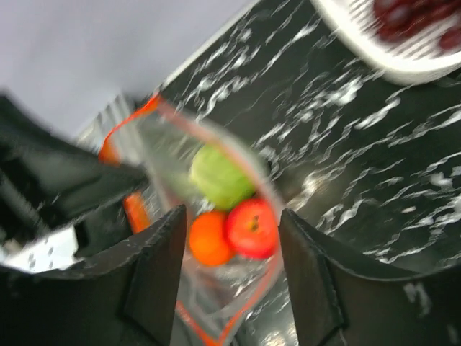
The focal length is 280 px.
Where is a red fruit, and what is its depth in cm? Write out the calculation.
Pixel: (252, 230)
Endpoints: (242, 202), (261, 259)
Size in the image = √((261 - 242)² + (259 - 202)²) = 60 px
Physical size ≈ 7.5 cm
Distance = focal length · physical size / size in the image = 280 · 7.5 / 60 = 35.0 cm
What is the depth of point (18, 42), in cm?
43.2
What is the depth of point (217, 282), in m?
0.422
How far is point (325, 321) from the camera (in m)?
0.073
